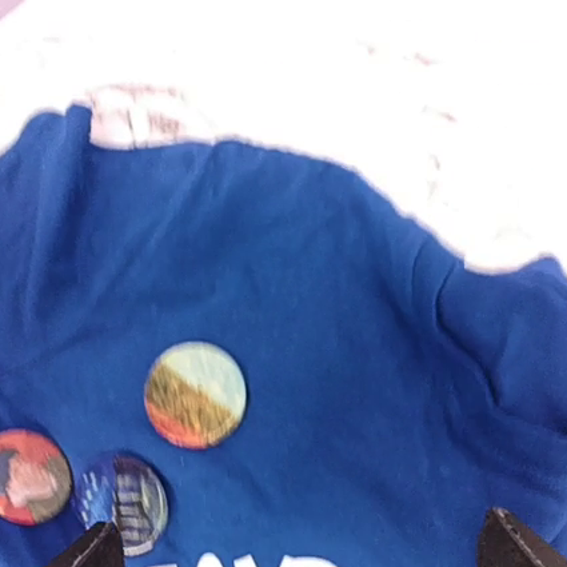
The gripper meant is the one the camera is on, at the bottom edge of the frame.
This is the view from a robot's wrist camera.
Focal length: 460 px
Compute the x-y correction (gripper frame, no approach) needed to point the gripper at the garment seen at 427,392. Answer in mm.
56 millimetres to the right, then 23 millimetres down
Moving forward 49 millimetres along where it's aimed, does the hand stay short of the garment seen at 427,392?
Yes
